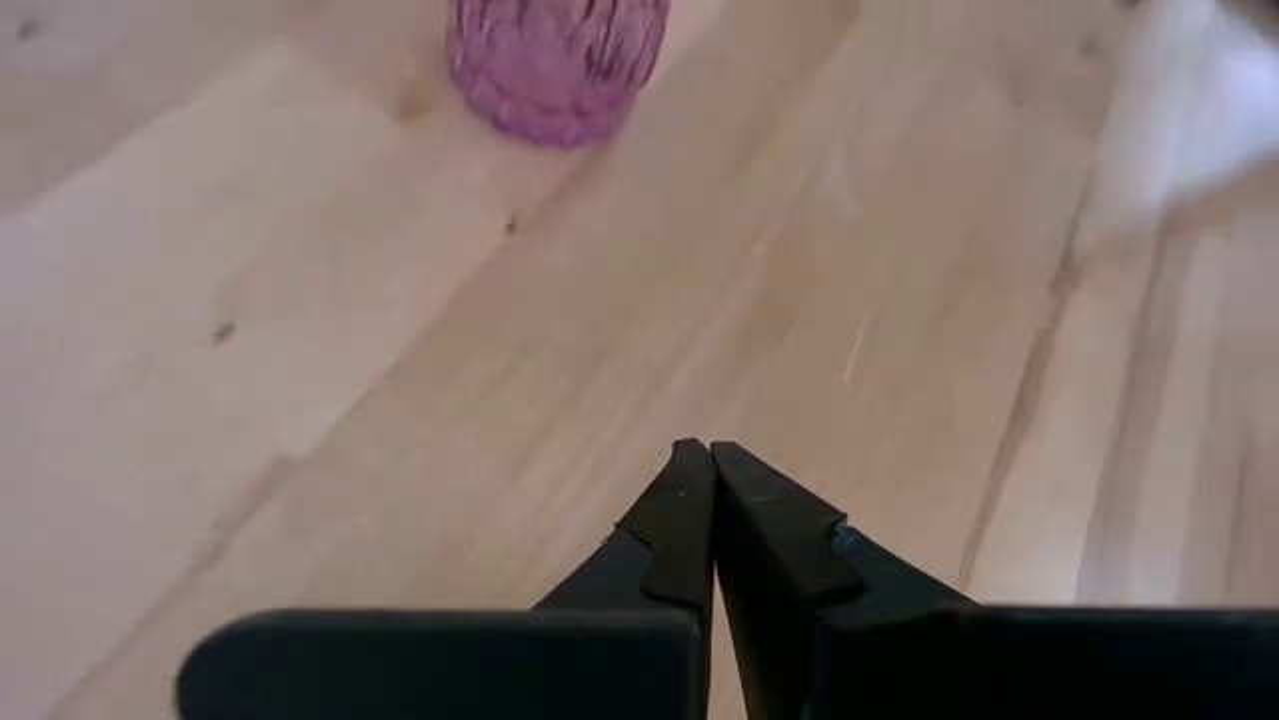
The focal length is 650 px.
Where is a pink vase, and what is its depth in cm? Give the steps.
Location: (552, 59)
Edge pixels: (452, 73), (650, 73)
Apparent size = 650 - 452 = 198 px
Physical size: about 6.4 cm
Depth = focal length * physical size / apparent size = 650 * 6.4 / 198 = 21.0 cm
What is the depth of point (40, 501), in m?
0.145
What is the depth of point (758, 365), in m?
0.214
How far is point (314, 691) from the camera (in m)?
0.036
